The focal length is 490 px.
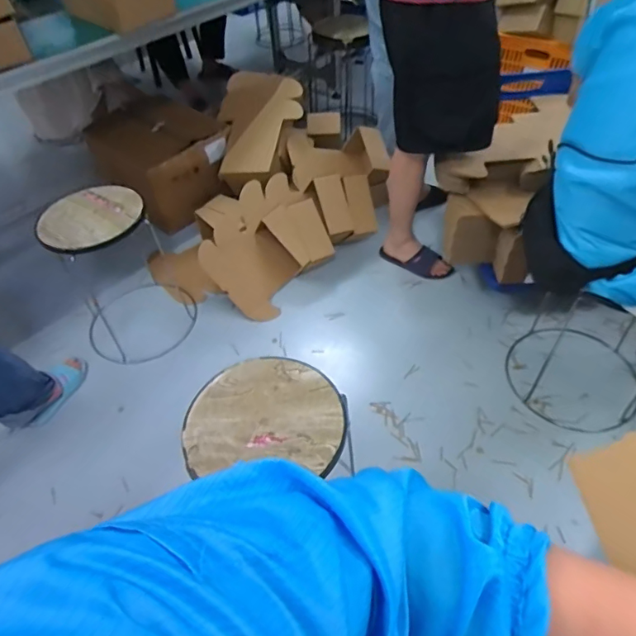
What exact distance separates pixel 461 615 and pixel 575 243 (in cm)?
84.7

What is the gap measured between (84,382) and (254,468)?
1333mm

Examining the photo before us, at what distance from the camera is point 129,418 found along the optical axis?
4.741 ft

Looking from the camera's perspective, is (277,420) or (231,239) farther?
(231,239)

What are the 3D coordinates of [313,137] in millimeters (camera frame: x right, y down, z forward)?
(-18, -723, 1953)

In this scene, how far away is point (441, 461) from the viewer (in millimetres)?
1233

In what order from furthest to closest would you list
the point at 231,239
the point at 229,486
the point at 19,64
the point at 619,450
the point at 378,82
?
1. the point at 378,82
2. the point at 231,239
3. the point at 19,64
4. the point at 619,450
5. the point at 229,486

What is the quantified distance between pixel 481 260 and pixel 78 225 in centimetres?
116.3

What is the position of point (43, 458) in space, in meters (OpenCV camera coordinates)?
(-0.784, 0.402, 1.393)

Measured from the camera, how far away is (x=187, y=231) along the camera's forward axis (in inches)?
74.37

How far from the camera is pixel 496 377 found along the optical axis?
1.399m

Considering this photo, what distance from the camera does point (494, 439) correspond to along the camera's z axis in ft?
4.163

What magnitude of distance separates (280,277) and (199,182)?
0.537 meters

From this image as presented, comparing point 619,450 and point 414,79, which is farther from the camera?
point 414,79

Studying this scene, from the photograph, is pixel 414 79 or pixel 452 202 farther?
pixel 452 202

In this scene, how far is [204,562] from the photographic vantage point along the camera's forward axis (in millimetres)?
211

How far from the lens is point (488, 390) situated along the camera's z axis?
137.2 cm

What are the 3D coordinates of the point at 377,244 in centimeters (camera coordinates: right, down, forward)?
(21.4, -26.7, 176.4)

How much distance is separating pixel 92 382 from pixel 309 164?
1.108 m

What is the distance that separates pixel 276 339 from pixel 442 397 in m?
0.528

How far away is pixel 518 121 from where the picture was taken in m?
1.533

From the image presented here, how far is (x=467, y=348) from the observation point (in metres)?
1.488

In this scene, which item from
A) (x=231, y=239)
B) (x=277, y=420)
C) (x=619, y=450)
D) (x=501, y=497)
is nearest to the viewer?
(x=619, y=450)
